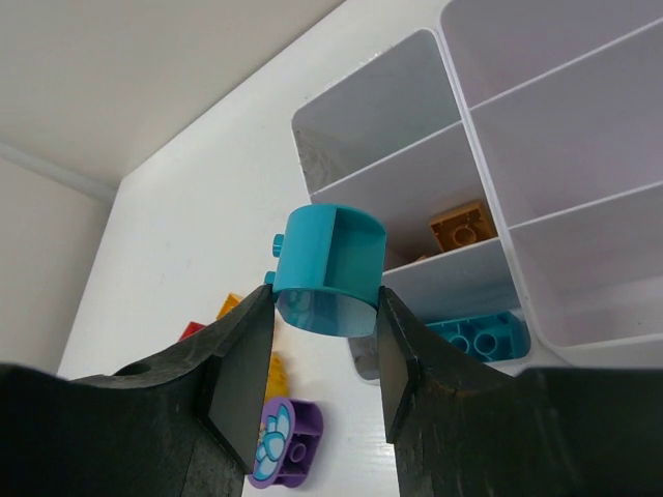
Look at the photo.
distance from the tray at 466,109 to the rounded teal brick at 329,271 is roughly 10.1 centimetres
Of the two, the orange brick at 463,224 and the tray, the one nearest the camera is the tray.
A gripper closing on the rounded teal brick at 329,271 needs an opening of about 3.6 centimetres.
